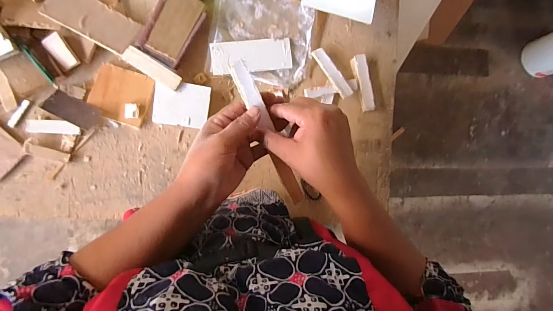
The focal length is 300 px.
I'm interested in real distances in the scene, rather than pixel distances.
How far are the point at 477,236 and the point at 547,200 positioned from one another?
0.470 meters

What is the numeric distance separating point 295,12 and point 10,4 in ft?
1.330

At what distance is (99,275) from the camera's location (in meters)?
0.297

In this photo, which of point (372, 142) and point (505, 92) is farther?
point (505, 92)

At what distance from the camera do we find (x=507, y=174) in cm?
148.7

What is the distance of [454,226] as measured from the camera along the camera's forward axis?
139.8cm

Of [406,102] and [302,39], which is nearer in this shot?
[302,39]

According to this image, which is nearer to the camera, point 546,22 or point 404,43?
point 404,43

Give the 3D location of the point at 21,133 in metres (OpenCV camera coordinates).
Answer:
(-0.358, -0.031, 0.427)

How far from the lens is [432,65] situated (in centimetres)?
150.8

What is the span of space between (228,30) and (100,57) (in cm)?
19.5

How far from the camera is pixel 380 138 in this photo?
0.526m

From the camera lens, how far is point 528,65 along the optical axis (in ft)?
5.071

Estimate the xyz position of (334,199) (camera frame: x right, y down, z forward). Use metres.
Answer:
(0.061, 0.047, 0.321)

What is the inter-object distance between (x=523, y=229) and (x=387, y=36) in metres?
1.456

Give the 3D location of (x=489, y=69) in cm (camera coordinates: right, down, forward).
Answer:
(105.7, -42.7, 150.8)

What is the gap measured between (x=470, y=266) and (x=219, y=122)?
150.5 centimetres

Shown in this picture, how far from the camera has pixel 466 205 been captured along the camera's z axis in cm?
141.5

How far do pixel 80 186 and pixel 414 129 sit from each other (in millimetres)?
1343

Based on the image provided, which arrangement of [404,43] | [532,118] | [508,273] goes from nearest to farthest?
[404,43] < [508,273] < [532,118]

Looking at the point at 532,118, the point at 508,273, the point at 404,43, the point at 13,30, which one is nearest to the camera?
the point at 13,30

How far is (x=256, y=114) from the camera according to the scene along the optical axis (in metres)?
0.332

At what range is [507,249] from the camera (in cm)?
141.4
